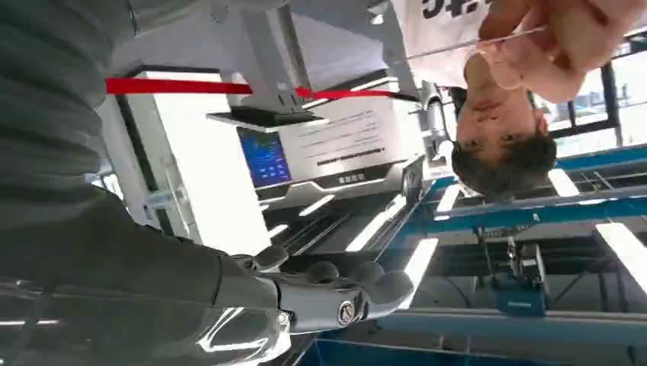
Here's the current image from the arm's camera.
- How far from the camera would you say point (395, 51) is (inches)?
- Roughly 133.5 inches
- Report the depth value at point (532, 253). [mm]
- Roughly 1936 millimeters
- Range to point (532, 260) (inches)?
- Roughly 76.2 inches
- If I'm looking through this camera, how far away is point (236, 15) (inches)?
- Roughly 52.3 inches
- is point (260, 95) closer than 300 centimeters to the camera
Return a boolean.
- True
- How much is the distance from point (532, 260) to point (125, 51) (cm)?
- Roughly 338.1 centimeters
